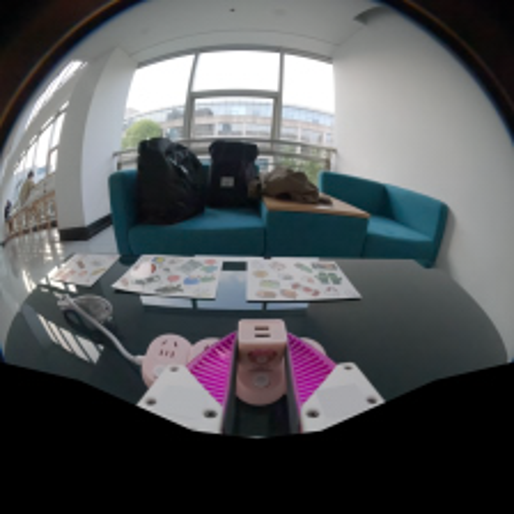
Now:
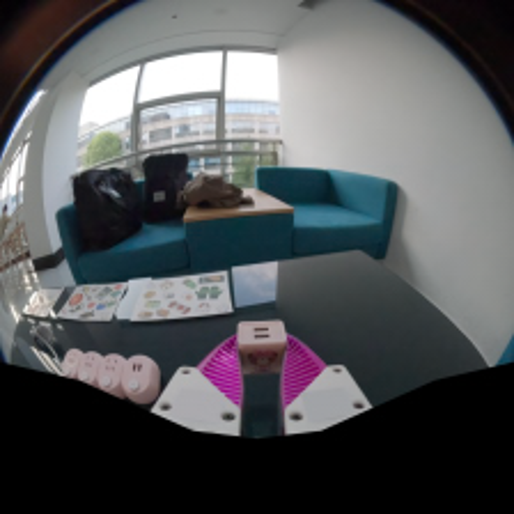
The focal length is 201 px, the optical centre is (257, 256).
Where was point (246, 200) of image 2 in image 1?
[324, 199]
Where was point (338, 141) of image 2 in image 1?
[395, 157]
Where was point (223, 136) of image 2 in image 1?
[278, 137]
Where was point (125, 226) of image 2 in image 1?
[191, 204]
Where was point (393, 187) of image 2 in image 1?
[445, 209]
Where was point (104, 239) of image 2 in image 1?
[167, 214]
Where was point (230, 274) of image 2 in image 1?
[339, 264]
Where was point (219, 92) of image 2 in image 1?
[276, 93]
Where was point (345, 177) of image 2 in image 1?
[401, 193]
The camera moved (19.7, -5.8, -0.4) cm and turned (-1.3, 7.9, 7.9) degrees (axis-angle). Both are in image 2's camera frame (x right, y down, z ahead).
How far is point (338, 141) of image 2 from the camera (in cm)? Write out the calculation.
Same point in image 1: (395, 157)
Lens distortion: too large to triangulate
Depth ≈ 137.0 cm
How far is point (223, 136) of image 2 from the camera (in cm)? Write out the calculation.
Same point in image 1: (278, 137)
Lens distortion: too large to triangulate
Depth ≈ 249.2 cm
